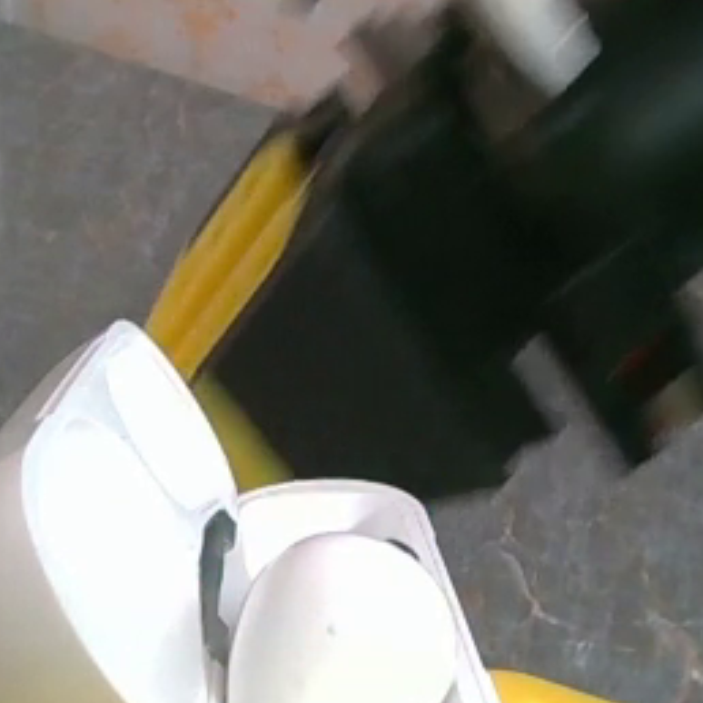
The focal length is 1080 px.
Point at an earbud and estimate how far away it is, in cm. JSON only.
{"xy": [344, 638], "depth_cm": 6.5}
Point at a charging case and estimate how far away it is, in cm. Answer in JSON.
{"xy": [91, 557], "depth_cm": 6.3}
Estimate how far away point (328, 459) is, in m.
0.176
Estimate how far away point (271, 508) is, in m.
0.098
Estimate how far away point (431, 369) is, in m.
0.170
